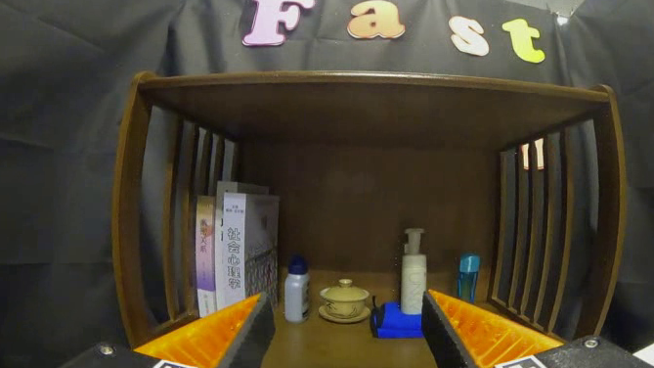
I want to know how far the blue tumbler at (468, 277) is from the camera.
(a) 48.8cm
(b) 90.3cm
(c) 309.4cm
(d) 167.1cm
a
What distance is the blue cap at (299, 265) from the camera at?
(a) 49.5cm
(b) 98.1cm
a
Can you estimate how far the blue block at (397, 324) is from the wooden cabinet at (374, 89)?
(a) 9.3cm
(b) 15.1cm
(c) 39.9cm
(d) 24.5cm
c
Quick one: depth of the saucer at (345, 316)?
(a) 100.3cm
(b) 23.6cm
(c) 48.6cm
c
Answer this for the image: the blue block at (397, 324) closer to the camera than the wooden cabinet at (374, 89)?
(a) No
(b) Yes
a
